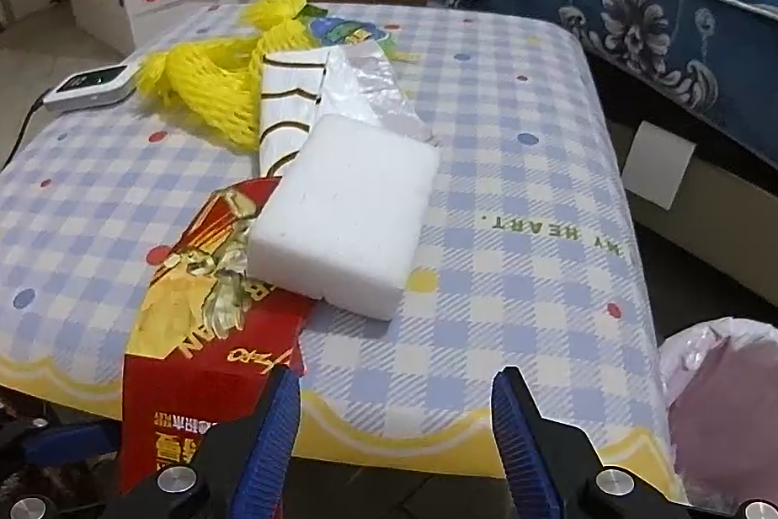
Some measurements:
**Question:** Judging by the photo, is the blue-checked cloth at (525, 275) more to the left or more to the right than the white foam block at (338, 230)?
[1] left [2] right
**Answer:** 2

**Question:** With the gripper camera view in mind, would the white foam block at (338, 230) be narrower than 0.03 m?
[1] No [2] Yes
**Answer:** 1

